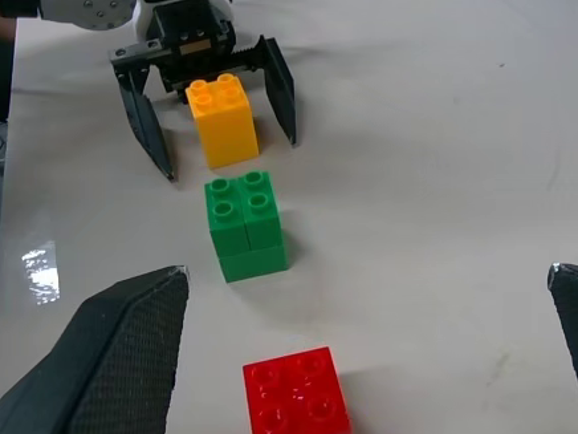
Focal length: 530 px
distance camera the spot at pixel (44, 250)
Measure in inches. 10.8 inches
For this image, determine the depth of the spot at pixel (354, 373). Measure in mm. 204 millimeters
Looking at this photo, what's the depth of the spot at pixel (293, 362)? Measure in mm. 176 millimeters
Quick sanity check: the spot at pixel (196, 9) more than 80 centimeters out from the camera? no
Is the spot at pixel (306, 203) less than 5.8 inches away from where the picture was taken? no
